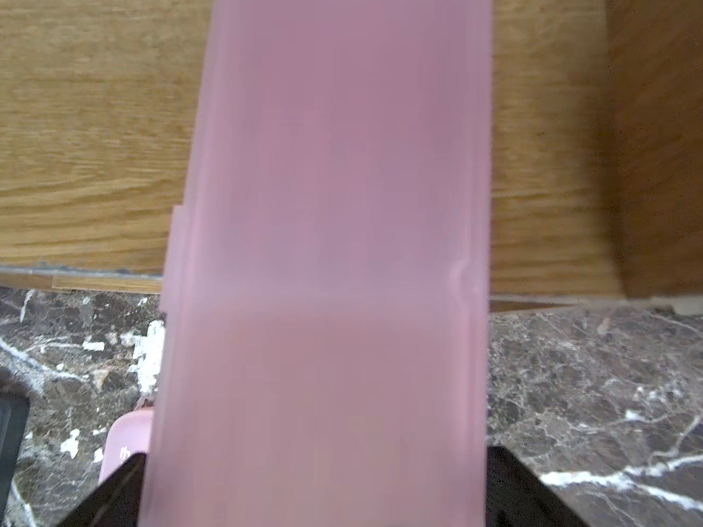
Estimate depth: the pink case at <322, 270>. 86 mm
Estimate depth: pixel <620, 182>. 108 mm
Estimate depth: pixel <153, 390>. 263 mm
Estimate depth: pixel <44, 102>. 109 mm
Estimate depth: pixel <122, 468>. 81 mm
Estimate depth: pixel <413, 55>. 98 mm
